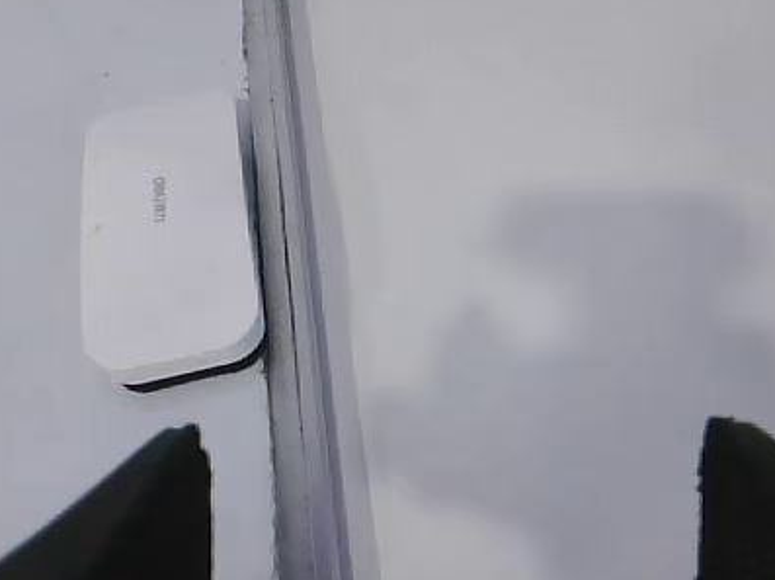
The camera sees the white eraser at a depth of 35 cm.
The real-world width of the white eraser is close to 7 cm.
